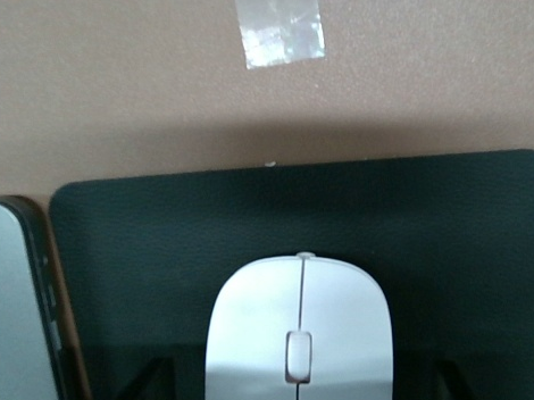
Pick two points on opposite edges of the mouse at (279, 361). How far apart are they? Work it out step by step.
True size: about 5.8 cm
Edges: (206, 361), (392, 361)
Apparent size = 392 - 206 = 186 px
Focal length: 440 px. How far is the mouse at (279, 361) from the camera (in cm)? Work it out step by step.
Depth = focal length * true size / apparent size = 440 * 5.8 / 186 = 13.7 cm
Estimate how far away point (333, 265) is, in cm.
13.9
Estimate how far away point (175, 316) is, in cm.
15.1
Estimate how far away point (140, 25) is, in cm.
13.2
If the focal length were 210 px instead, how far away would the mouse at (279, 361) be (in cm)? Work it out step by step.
Depth = focal length * true size / apparent size = 210 * 5.8 / 186 = 6.5 cm
